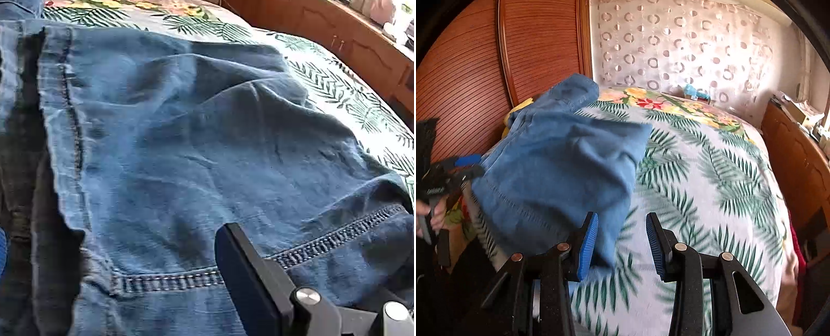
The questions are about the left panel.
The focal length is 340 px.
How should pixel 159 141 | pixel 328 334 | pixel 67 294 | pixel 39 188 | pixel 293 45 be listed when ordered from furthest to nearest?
pixel 293 45
pixel 159 141
pixel 39 188
pixel 67 294
pixel 328 334

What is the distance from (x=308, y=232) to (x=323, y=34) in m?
1.64

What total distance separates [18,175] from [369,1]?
1.93 metres

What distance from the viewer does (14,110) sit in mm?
152

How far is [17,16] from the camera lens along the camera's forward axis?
24.3 centimetres

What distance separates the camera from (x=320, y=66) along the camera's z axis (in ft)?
1.68

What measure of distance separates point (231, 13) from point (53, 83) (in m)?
1.50

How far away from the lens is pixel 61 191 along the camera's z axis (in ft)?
0.41

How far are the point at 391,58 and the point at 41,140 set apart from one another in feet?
4.94

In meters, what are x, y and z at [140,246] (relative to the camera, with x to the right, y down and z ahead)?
(-0.026, 0.031, 0.131)

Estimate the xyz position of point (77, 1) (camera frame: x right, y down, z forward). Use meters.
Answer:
(-0.444, -0.616, 1.060)

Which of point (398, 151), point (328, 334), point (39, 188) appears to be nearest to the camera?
point (328, 334)

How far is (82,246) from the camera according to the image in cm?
11.3

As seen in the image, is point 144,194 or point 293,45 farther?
point 293,45

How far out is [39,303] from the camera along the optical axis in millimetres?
98

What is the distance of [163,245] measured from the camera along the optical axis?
0.446ft

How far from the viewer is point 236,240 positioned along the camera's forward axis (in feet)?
0.34

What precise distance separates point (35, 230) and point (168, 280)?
0.180 ft

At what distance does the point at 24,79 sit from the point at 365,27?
156.5 cm

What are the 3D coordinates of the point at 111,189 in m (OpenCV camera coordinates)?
(-0.042, 0.009, 0.144)

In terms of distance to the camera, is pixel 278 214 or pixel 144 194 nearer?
pixel 144 194

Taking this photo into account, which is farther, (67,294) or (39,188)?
(39,188)

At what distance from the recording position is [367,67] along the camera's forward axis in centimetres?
137.6
